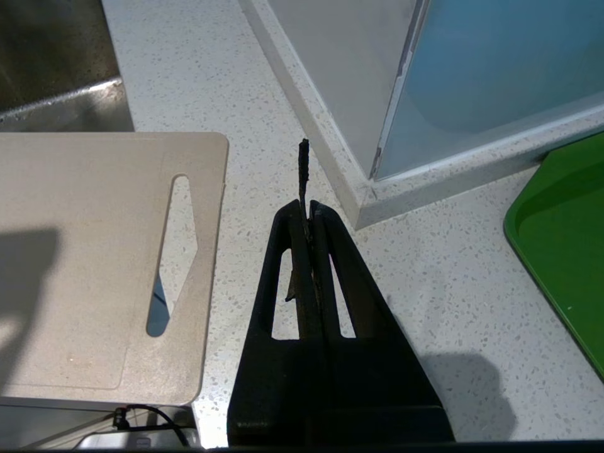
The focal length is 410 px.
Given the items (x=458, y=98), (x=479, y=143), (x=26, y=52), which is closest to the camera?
(x=458, y=98)

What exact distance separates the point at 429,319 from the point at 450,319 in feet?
0.063

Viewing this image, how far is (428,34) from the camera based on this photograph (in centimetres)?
22.9

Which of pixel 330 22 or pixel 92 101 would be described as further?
pixel 92 101

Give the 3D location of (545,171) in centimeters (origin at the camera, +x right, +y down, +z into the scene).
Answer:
(23.6, -5.4, 41.2)

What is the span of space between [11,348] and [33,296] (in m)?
0.048

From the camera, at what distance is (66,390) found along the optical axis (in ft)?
1.012

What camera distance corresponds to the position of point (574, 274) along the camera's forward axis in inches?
15.70

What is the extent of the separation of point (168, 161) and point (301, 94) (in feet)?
0.515

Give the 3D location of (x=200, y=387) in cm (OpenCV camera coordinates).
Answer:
(-8.6, 13.4, 32.9)

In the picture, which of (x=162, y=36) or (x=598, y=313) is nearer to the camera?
(x=598, y=313)

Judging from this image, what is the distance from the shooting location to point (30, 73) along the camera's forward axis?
0.684 meters

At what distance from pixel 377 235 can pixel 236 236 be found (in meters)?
0.139

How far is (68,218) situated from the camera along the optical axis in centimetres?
39.0

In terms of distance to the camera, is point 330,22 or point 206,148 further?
point 206,148

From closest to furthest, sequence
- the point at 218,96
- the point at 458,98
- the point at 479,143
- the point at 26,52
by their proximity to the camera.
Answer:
the point at 458,98, the point at 479,143, the point at 218,96, the point at 26,52

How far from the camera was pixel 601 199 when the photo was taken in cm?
43.5

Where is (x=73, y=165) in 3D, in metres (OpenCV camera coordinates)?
(-0.248, -0.066, 0.416)

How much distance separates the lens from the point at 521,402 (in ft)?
1.147

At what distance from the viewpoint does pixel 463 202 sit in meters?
0.426

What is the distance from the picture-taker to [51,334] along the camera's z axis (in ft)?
1.089

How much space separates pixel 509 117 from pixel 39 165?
1.518 feet

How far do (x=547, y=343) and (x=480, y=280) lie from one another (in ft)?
0.246
